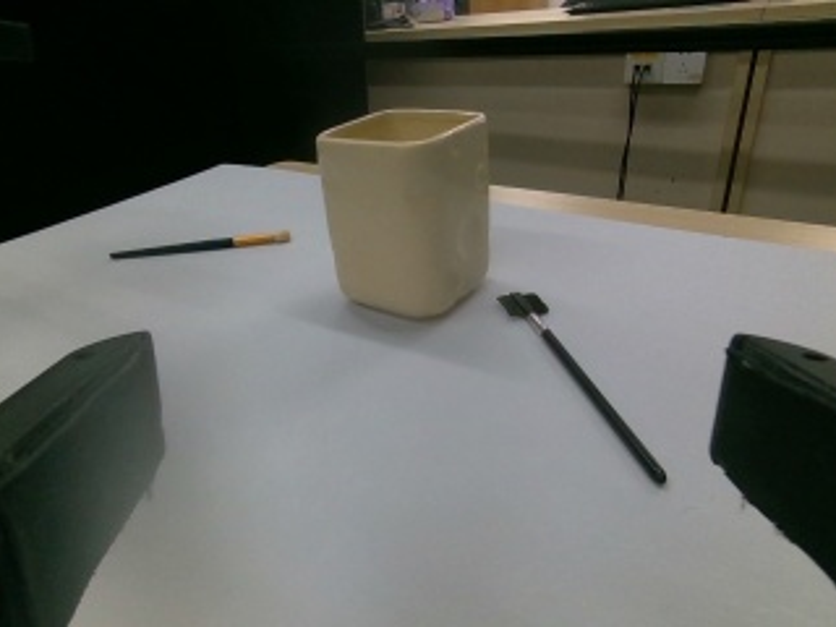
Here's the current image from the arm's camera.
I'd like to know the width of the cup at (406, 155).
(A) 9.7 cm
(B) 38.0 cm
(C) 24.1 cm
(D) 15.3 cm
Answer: A
